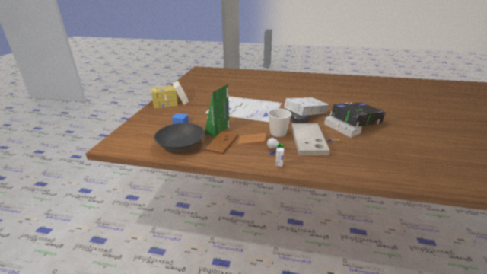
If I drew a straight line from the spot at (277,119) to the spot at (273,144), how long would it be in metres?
approximately 0.10 metres

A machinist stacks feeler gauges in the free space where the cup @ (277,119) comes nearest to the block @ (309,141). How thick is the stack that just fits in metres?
approximately 0.02 metres

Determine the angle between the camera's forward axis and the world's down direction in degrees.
approximately 60°

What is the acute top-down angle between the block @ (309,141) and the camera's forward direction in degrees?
approximately 1°

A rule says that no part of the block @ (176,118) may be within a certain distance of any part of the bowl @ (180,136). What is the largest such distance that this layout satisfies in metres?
approximately 0.05 metres

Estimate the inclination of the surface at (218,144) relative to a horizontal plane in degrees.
approximately 0°

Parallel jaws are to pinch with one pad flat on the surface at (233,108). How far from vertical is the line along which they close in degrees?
approximately 0°

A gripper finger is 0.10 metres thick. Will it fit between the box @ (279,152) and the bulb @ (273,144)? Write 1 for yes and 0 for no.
0

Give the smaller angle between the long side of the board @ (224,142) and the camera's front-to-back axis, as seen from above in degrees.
approximately 22°

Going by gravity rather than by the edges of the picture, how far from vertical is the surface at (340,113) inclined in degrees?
approximately 12°

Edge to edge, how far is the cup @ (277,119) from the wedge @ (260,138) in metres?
approximately 0.03 metres

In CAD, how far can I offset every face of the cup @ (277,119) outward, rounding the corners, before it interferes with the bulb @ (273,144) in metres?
approximately 0.06 metres

